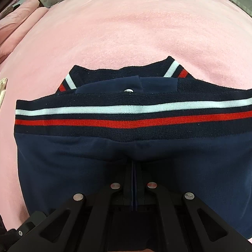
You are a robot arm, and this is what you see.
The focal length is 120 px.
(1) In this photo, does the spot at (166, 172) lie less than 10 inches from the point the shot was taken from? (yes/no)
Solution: Yes.
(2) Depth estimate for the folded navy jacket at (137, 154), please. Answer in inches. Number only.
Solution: 4.3
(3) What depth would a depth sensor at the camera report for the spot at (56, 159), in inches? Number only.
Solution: 5.0
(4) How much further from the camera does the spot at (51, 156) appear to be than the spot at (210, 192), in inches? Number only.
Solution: 1.6
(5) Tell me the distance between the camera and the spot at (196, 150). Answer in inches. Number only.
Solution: 4.0
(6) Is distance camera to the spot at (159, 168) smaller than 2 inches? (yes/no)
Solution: No.
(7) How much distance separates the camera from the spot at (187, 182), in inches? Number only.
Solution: 3.9
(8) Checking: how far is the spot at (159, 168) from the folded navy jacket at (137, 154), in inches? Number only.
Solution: 1.0
